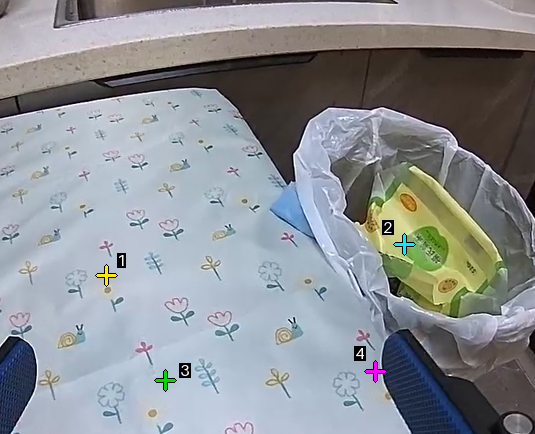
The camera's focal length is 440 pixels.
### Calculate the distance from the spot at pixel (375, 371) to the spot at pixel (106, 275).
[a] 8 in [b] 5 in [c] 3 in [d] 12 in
a

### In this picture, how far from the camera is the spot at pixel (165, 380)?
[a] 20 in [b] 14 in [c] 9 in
c

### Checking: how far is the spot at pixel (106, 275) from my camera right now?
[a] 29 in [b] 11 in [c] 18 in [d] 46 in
b

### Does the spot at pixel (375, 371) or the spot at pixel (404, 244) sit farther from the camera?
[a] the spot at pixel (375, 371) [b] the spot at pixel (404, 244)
b

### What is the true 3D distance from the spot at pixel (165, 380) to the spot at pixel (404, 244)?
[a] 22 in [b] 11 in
b

